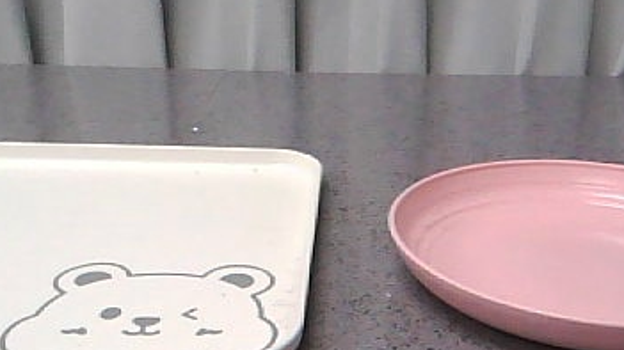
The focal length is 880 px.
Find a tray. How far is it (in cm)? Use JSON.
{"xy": [34, 262], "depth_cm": 44.1}
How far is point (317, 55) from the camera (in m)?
0.866
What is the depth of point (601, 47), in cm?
85.2
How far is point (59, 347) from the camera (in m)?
0.365
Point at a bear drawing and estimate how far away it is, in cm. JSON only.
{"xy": [109, 311], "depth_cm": 39.4}
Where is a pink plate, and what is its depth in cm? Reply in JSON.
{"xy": [564, 253], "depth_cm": 45.2}
